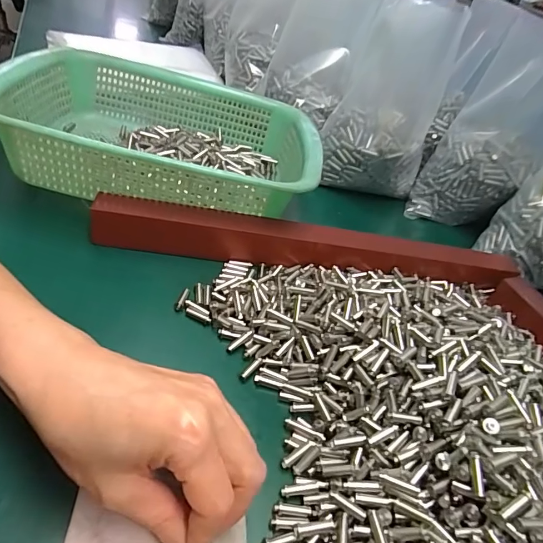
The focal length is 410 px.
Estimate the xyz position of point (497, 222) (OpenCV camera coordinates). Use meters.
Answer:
(0.252, -0.056, 0.453)

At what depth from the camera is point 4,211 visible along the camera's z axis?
341mm

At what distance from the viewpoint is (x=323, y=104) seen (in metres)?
0.533

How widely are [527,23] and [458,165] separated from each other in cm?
16.1

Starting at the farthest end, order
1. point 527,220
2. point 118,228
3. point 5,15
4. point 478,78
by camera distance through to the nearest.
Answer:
point 5,15, point 478,78, point 527,220, point 118,228

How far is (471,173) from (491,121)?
0.192ft

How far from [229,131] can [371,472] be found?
41.6cm

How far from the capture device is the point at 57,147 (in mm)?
316

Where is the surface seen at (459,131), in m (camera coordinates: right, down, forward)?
(0.227, -0.168, 0.484)

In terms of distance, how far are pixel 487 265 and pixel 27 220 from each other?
431 millimetres

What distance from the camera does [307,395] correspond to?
27.6cm

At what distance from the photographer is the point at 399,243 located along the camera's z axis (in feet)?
1.273

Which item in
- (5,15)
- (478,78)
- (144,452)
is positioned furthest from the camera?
(5,15)

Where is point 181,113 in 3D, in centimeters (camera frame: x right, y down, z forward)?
(-11.2, -19.7, 49.6)

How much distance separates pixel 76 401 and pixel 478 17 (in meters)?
0.612

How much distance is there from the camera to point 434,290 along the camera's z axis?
356mm

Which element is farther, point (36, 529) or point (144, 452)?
point (36, 529)

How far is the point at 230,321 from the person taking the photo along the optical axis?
312 mm

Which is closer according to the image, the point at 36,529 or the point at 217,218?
the point at 36,529

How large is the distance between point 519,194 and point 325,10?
1.149ft

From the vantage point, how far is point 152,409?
17.5 cm

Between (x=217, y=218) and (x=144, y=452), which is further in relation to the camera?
(x=217, y=218)

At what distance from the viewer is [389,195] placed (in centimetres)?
52.3
